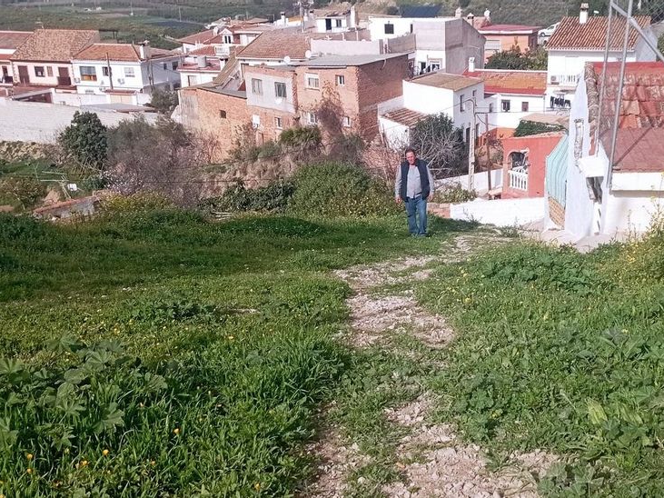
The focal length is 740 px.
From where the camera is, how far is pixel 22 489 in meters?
3.36

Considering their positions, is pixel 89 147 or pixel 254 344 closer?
pixel 254 344

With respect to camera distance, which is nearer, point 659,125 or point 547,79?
point 659,125

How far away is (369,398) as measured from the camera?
4.63 meters

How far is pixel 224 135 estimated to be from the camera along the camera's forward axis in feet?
139

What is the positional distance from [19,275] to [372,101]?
29141 millimetres

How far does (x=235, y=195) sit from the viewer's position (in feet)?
65.9

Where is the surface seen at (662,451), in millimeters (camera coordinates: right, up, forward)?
(1623, -994, 3489)

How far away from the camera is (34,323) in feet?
20.8

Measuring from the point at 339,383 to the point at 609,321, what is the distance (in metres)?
1.96

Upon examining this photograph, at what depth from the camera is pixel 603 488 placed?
3332 mm

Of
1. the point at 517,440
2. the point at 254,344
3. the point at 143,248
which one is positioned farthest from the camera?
the point at 143,248

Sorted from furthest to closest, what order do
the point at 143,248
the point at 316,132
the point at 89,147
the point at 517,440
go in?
the point at 89,147 > the point at 316,132 > the point at 143,248 > the point at 517,440

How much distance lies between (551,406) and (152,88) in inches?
2176

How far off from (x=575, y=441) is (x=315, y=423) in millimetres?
1512

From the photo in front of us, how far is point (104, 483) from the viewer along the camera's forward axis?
3475 millimetres

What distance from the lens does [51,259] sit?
9.97 metres

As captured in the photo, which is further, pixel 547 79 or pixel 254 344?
pixel 547 79

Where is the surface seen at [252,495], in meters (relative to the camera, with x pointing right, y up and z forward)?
(-0.37, -1.16, 3.52)

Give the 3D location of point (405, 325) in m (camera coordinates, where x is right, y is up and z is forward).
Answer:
(0.63, -0.65, 6.25)

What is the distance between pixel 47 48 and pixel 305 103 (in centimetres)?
3222

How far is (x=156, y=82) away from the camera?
187ft

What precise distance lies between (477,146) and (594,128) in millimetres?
25357
